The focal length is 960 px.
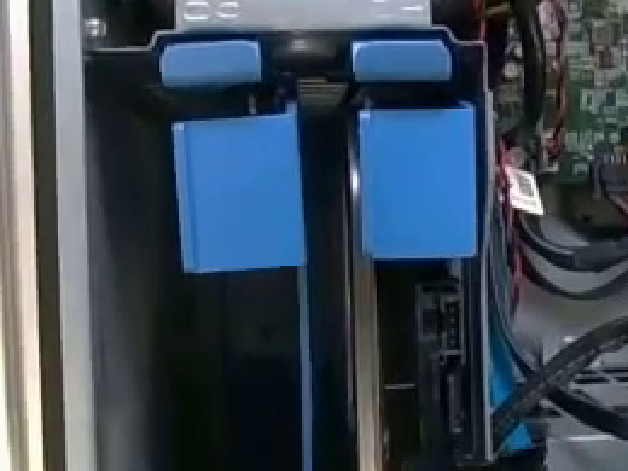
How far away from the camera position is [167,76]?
16.1 centimetres

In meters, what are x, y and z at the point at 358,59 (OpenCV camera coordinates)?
(0.008, -0.030, 0.161)

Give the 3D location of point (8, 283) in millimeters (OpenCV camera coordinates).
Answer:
(-95, 15, 309)

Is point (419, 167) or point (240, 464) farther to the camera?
point (240, 464)

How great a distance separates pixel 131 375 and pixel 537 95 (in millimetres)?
118

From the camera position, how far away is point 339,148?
0.176 metres

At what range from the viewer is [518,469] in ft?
0.487

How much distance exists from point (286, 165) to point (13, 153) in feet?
0.561

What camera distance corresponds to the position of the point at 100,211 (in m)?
0.161

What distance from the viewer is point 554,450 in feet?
0.742

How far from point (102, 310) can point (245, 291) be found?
0.460ft

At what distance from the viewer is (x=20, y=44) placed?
30.9 centimetres

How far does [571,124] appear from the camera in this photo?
30.3cm

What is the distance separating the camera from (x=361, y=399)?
0.565 ft

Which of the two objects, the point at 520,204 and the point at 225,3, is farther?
the point at 520,204

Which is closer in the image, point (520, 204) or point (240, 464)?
point (520, 204)

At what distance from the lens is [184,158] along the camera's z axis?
163 mm

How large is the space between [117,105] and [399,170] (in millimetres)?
51

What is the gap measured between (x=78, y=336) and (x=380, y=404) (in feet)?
0.176

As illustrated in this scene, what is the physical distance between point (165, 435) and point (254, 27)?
5.11 inches

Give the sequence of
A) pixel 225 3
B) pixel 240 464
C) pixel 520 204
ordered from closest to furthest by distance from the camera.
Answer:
pixel 225 3
pixel 520 204
pixel 240 464

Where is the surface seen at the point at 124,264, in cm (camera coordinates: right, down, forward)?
(-3.5, 0.5, 18.5)

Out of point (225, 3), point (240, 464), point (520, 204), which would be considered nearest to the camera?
point (225, 3)
